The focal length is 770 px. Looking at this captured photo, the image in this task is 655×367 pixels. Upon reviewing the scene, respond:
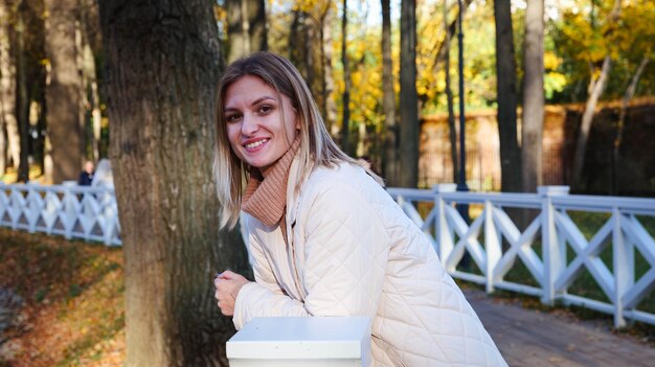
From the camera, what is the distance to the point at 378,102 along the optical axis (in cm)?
3306

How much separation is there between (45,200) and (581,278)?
563 inches

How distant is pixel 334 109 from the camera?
2242cm

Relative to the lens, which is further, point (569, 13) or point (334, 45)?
point (334, 45)

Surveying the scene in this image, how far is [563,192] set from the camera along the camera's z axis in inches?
337

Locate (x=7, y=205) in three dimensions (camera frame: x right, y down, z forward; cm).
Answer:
(-895, 61, 2150)

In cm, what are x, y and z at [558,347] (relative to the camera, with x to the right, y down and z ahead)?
(199, 142, 662)

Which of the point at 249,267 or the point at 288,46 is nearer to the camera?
the point at 249,267

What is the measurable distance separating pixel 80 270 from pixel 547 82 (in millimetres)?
28518

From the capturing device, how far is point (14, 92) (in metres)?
34.5

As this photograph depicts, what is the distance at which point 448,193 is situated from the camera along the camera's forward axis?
10.5 meters

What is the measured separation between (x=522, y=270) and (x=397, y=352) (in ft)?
29.8

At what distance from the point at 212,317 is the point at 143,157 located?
130 cm

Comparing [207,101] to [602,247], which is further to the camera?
[602,247]

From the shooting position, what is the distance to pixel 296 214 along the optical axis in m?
1.96

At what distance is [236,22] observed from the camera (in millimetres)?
14242

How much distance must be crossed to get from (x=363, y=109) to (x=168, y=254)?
83.3 ft

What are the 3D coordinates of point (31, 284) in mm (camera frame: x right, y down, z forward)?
(-5290, 1816, 13750)

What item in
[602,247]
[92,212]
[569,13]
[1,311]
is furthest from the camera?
[569,13]

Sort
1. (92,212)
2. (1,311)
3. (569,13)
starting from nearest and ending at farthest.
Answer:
(1,311)
(92,212)
(569,13)

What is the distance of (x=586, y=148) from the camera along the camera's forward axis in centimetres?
2661

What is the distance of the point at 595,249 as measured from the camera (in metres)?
7.61

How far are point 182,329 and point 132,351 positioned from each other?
0.46 m
